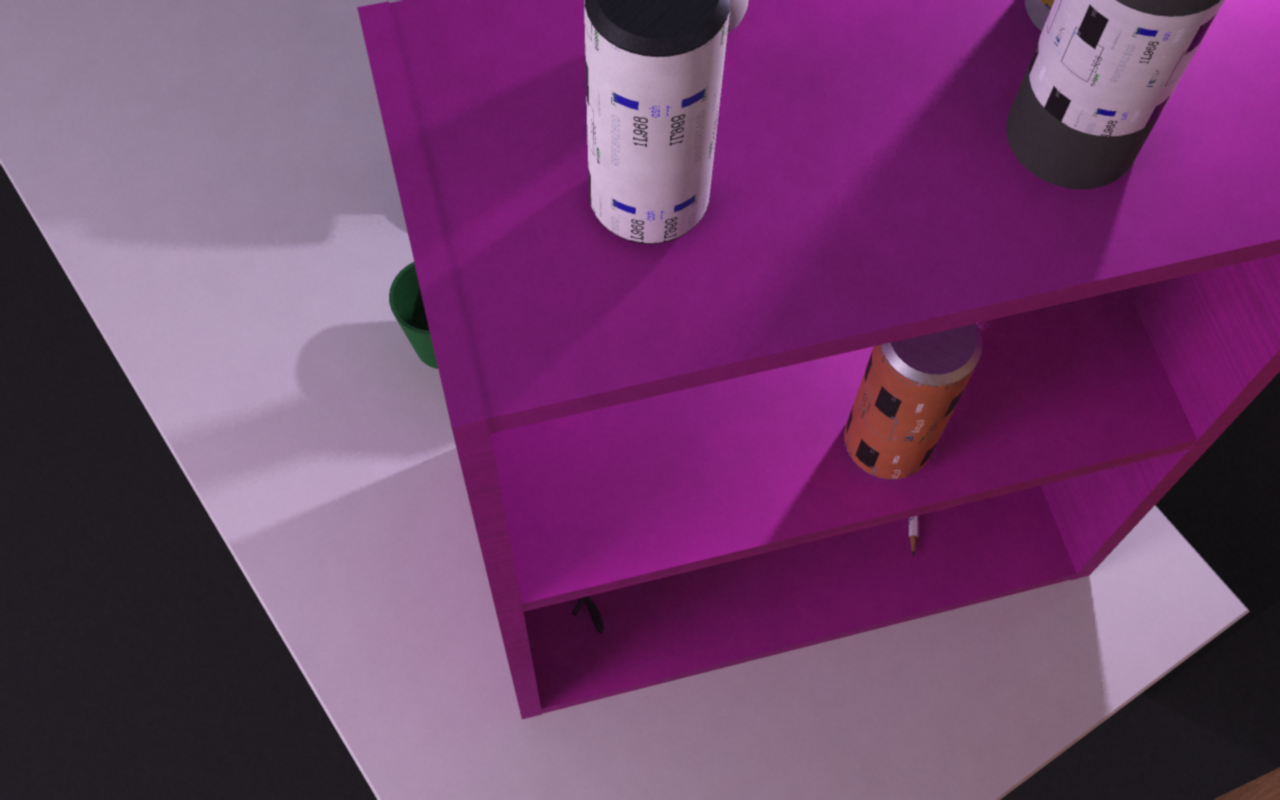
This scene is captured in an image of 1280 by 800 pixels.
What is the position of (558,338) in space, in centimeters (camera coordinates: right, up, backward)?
(-3.4, 2.6, -60.6)

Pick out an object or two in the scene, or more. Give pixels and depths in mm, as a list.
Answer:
- can [909,400]: 754 mm

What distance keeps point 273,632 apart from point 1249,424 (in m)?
1.280

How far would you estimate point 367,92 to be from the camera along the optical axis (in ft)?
4.240

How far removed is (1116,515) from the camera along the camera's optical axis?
3.282 ft

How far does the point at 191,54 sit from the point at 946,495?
0.833 metres

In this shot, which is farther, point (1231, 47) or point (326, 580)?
point (326, 580)

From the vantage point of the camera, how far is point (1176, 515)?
1.673 meters

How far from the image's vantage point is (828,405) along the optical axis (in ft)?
2.861

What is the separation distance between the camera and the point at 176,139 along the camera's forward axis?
1.267 metres

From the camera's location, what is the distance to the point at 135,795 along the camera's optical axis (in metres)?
1.894

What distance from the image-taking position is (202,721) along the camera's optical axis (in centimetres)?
193.7

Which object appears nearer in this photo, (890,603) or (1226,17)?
(1226,17)

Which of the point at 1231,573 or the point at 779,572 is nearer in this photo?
the point at 779,572

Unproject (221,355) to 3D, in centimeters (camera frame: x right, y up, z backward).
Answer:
(-34.2, 3.6, -117.5)

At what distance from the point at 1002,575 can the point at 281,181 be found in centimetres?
68.8

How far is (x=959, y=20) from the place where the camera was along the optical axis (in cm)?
68.4

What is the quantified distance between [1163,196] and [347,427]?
0.699 meters
